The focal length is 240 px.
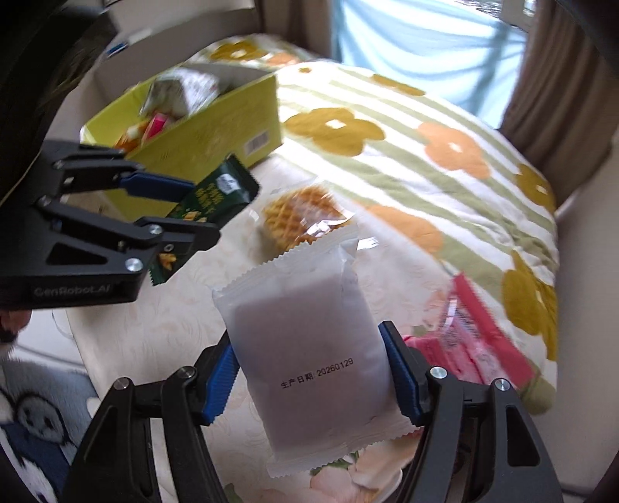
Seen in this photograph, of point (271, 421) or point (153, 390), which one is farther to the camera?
point (271, 421)

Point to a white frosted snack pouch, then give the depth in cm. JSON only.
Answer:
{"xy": [309, 348], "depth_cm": 8.9}

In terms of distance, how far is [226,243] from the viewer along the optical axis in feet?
0.826

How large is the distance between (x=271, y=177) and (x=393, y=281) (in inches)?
7.89

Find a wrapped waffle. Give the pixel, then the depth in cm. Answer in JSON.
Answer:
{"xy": [302, 216], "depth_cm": 23.5}

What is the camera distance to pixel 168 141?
0.171m

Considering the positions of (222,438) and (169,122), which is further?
(169,122)

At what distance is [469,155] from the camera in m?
0.602

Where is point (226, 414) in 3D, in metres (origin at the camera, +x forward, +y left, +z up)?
(0.174, 0.076, -0.136)

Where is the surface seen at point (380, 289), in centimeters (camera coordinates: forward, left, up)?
(22.9, -7.0, -2.6)

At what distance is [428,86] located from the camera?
93.2cm

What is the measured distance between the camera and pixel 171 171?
19.6 centimetres

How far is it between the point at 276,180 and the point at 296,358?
0.254 m

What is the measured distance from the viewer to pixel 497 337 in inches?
5.31

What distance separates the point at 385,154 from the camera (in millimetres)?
594

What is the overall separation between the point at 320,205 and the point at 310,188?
0.099 feet

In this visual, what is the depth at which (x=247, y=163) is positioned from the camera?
0.279 metres

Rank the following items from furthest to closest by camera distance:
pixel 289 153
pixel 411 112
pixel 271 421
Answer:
pixel 411 112, pixel 289 153, pixel 271 421

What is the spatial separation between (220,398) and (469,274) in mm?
445
